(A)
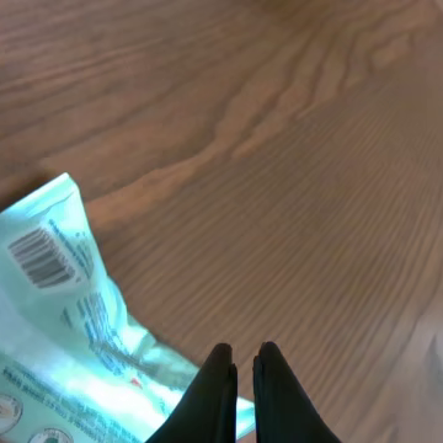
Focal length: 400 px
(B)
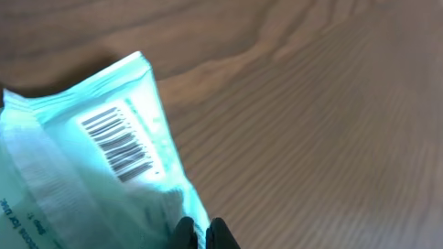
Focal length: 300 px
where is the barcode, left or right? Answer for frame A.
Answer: Left.
